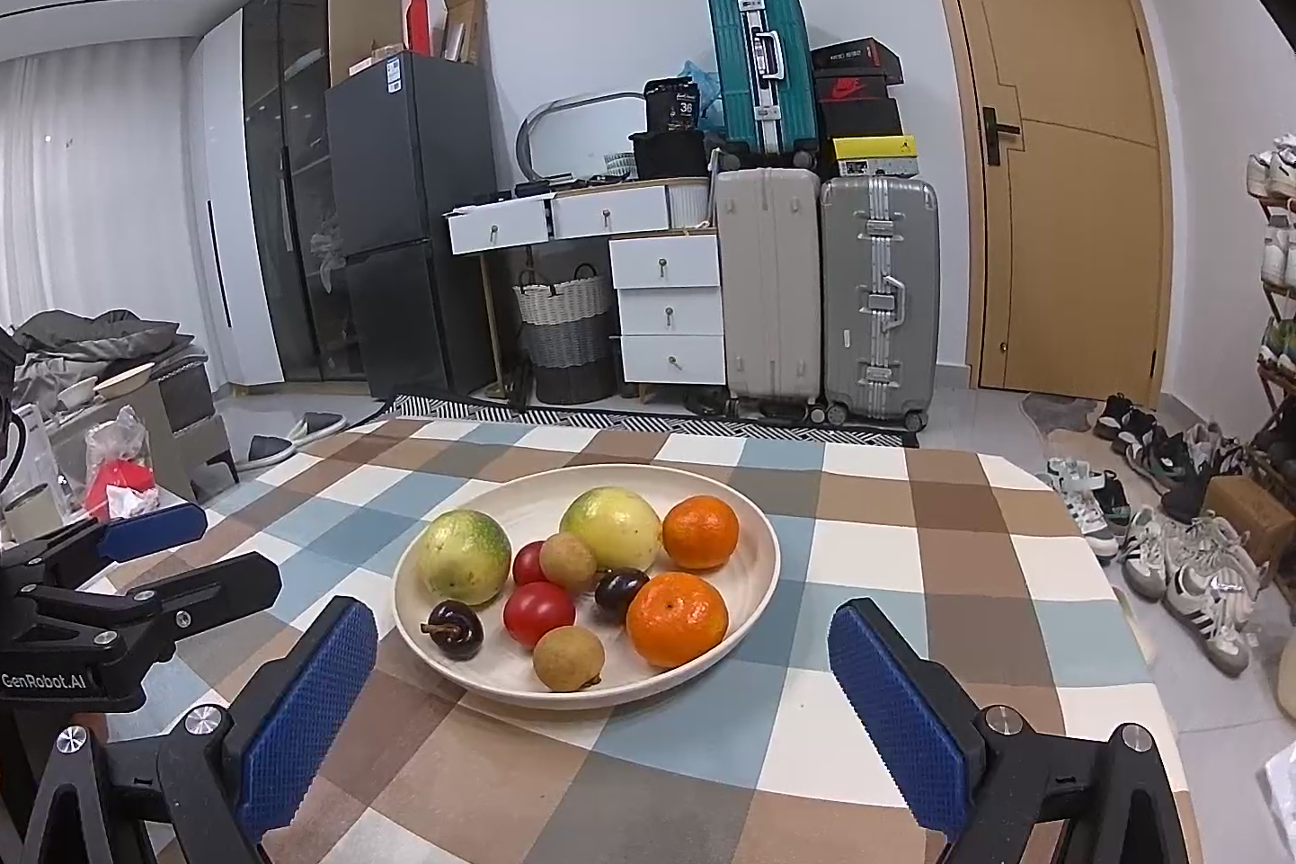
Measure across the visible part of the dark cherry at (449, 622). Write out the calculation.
Real size: about 2.7 cm
Opposite edges: (434, 607), (477, 650)
Size in pixels = sqrt((477 - 434)^2 + (650 - 607)^2) = 61 px
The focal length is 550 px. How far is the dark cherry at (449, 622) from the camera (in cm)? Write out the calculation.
Depth = focal length * real size / size in pixels = 550 * 2.7 / 61 = 24.3 cm
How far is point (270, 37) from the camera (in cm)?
186.5
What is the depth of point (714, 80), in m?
1.509
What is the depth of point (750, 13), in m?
1.236
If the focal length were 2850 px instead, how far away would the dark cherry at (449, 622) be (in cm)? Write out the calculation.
Depth = focal length * real size / size in pixels = 2850 * 2.7 / 61 = 126.1 cm
